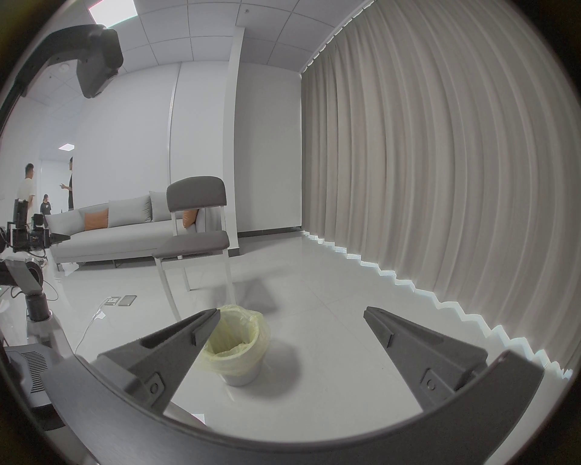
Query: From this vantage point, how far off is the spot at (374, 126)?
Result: 111.4 centimeters
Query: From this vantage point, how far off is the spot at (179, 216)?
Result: 172.5 centimeters
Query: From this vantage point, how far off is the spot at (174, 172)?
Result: 184.0 centimeters
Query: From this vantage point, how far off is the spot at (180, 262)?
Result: 64.4 centimeters
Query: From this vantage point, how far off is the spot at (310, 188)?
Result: 230.1 centimeters
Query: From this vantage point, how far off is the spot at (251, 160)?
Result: 219.6 centimeters
